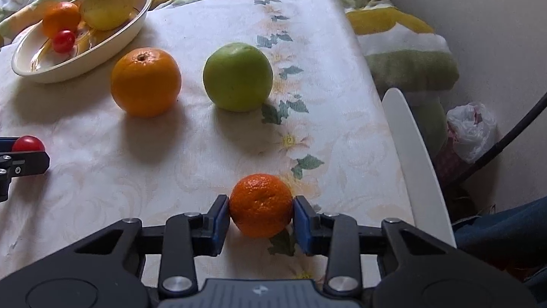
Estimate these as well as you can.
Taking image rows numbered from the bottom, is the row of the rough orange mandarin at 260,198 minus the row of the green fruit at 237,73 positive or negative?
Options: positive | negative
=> negative
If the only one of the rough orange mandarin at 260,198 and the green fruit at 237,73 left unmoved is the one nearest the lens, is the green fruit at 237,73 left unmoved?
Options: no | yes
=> no
